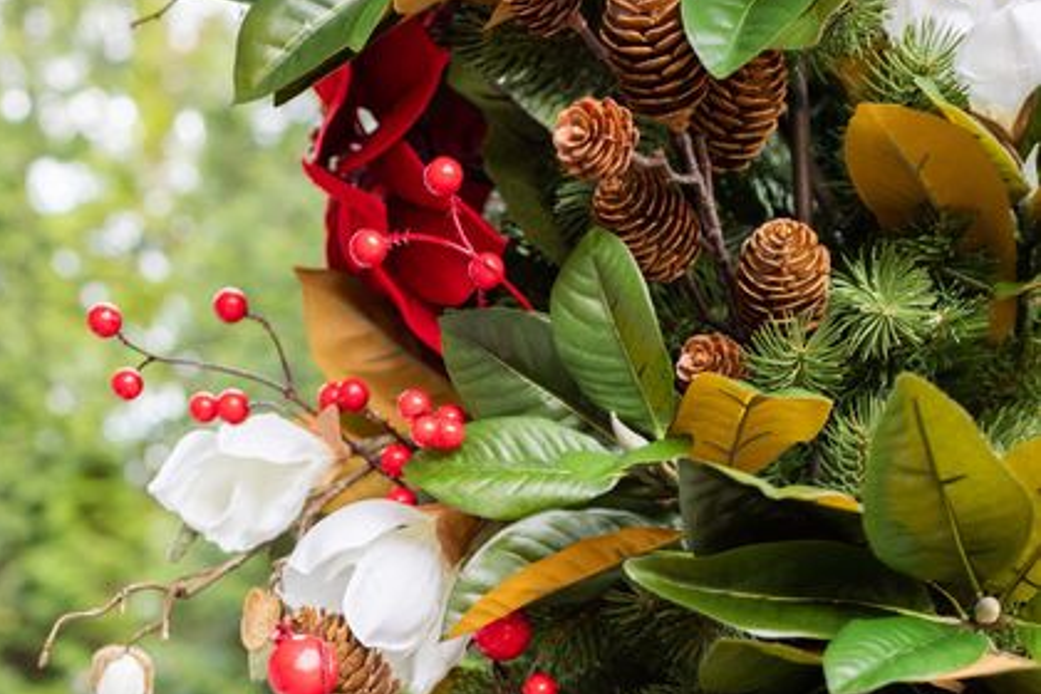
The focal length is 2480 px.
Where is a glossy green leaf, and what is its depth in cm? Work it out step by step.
Pixel: (779, 586)
Endpoints: (630, 576), (925, 593)
Apparent size = √((925 − 630)² + (593 − 576)²) = 295 px
Actual size ≈ 10.1 cm
Depth = focal length × actual size / apparent size = 2480 × 10.1 / 295 = 84.9 cm
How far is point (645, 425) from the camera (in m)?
0.893
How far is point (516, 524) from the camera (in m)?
0.900
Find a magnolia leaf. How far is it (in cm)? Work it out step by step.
Pixel: (933, 182)
Endpoints: (858, 107), (1014, 266)
Apparent size = √((1014 − 858)² + (266 − 107)²) = 223 px
Actual size ≈ 8.2 cm
Depth = focal length × actual size / apparent size = 2480 × 8.2 / 223 = 91.2 cm
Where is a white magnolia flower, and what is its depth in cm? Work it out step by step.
Pixel: (380, 586)
Endpoints: (325, 516), (449, 667)
Apparent size = √((449 − 325)² + (667 − 516)²) = 195 px
Actual size ≈ 7.4 cm
Depth = focal length × actual size / apparent size = 2480 × 7.4 / 195 = 94.1 cm
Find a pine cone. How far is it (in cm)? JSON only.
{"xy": [653, 43], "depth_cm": 88.1}
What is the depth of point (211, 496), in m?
0.977
